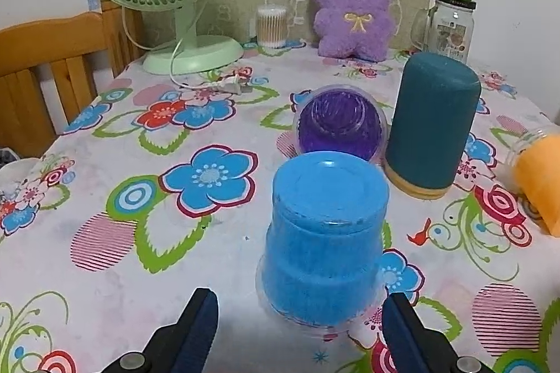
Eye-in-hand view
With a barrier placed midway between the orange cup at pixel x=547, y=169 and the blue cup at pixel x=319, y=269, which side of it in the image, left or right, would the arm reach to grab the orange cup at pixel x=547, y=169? right
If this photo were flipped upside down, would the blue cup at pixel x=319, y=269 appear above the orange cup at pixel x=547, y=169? yes
